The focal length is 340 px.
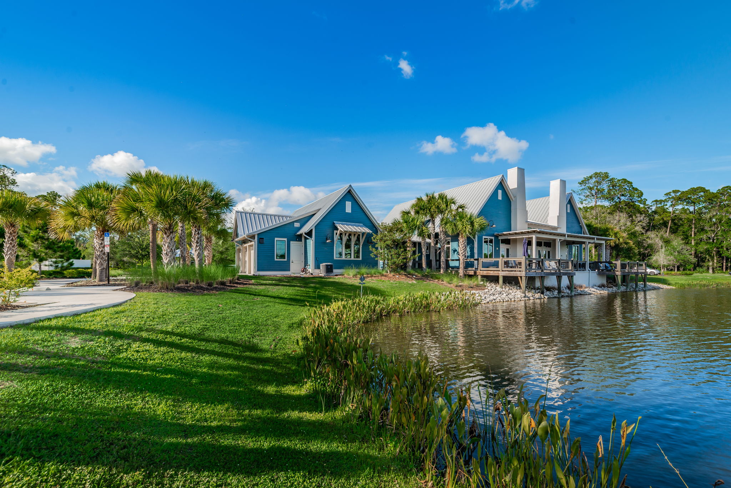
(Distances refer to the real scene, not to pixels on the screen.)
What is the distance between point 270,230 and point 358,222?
6542mm

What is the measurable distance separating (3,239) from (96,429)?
28.8m

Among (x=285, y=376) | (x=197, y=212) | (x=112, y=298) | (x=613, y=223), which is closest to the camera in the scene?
(x=285, y=376)

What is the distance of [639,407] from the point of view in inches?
226

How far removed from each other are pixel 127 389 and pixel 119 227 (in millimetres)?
16979

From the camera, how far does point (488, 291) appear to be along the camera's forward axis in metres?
21.4

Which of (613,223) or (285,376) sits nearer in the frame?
(285,376)

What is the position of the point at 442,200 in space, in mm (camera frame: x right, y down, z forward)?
(5475, -3089, 24062)

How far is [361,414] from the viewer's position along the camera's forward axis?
4.84m

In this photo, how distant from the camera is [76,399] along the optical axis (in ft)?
13.1

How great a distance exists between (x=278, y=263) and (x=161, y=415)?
2008 centimetres

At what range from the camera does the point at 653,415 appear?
5500 millimetres

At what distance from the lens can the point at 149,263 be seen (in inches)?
1056

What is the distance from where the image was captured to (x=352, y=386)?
205 inches

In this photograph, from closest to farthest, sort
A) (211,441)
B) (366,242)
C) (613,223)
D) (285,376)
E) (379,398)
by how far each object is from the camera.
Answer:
(211,441) → (379,398) → (285,376) → (366,242) → (613,223)

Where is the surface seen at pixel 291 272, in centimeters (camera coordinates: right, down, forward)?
(-533, 202, 2408)

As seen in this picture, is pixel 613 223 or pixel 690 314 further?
pixel 613 223

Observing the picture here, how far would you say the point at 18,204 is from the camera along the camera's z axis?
54.4ft

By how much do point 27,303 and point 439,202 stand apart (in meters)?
21.1

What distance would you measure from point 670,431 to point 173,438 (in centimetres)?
683

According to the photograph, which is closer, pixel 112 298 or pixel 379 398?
pixel 379 398

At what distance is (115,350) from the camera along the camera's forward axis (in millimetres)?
5648

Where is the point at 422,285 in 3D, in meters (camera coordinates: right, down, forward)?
(3.49, 2.56, 20.77)
